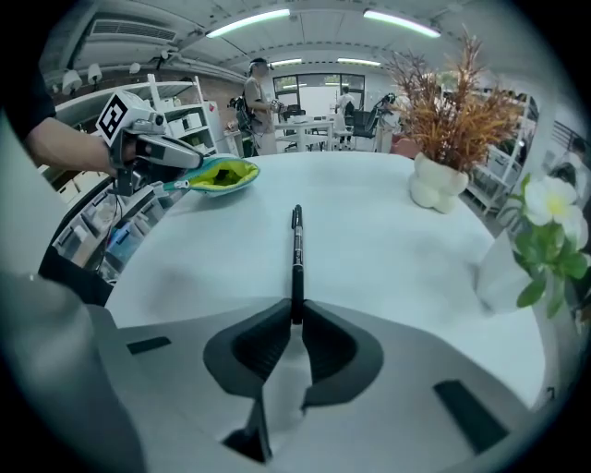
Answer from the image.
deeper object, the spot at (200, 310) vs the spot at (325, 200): spot at (325, 200)
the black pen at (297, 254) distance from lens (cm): 14.1
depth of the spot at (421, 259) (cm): 13.3
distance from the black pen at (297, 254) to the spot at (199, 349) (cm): 14.1
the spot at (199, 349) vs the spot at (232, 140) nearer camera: spot at (199, 349)
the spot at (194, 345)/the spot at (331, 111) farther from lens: spot at (331, 111)
